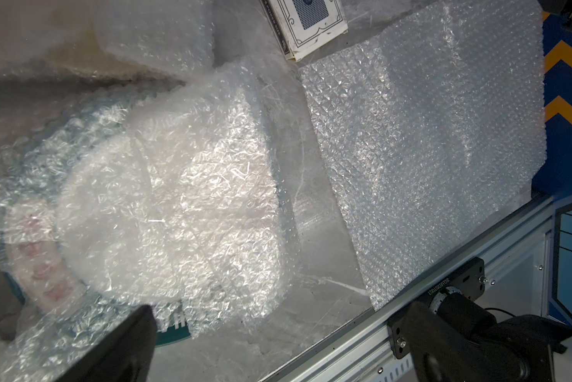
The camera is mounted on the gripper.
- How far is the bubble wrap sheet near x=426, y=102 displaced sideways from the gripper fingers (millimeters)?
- 173 millimeters to the right
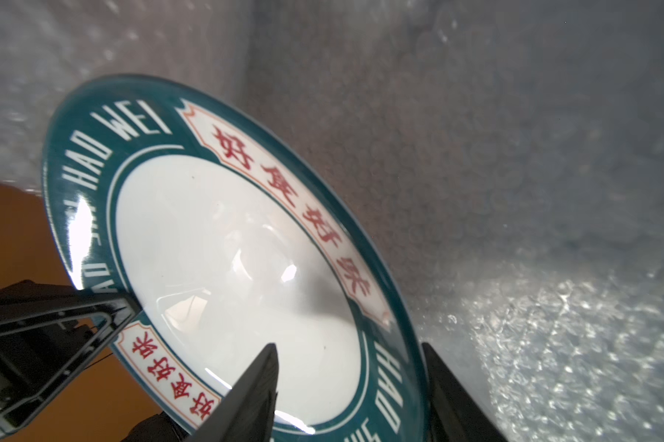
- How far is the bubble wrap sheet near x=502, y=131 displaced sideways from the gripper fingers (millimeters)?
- 63 millimeters to the right
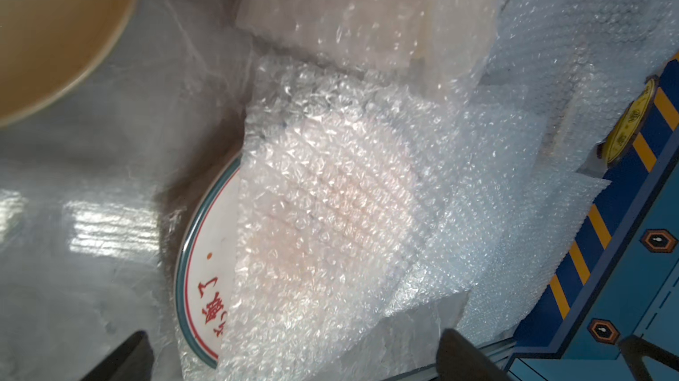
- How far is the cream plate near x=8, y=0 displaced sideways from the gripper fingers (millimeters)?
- 91 millimeters to the left
